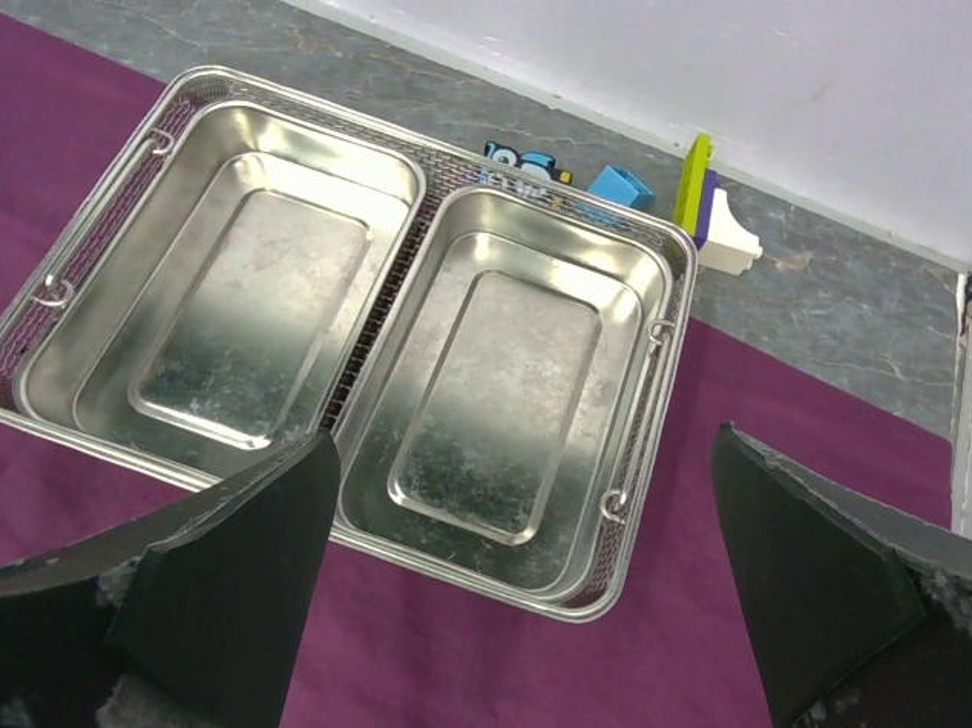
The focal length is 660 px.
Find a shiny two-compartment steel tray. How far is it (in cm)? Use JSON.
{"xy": [287, 287], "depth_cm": 43.6}
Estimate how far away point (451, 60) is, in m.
0.542
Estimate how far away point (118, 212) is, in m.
0.384
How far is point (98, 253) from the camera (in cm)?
37.6
